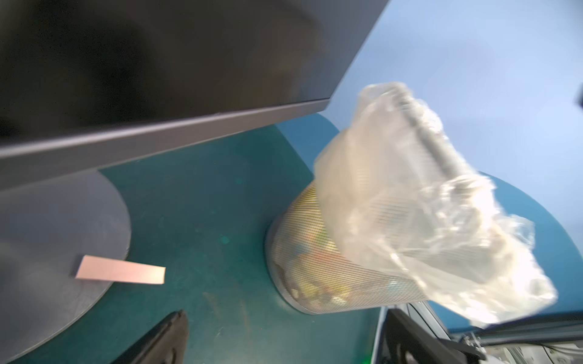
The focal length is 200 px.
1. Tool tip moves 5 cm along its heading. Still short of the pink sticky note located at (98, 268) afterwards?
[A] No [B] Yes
[B]
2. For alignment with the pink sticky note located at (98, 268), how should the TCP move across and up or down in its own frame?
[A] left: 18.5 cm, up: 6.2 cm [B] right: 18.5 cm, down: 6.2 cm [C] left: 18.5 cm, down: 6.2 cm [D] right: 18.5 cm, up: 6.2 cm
[C]
